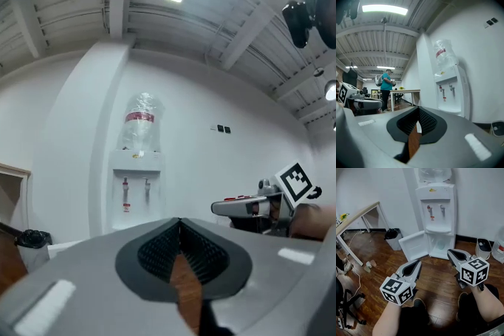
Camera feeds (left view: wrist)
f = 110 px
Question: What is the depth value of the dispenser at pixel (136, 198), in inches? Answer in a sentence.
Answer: Looking through the camera, the dispenser at pixel (136, 198) is about 22.6 in away.

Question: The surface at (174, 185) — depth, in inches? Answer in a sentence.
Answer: The surface at (174, 185) lies at roughly 42.1 in from the camera.

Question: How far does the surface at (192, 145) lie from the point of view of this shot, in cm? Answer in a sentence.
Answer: The z-distance from the camera to the surface at (192, 145) is 118.8 cm.

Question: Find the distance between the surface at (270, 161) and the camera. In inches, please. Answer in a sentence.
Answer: Along the camera's viewing axis, the surface at (270, 161) is 58.3 in out.

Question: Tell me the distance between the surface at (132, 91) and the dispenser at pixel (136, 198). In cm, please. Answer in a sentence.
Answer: A string stretched from the surface at (132, 91) to the dispenser at pixel (136, 198) would measure 124.4 cm.

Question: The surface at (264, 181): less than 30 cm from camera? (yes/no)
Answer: yes

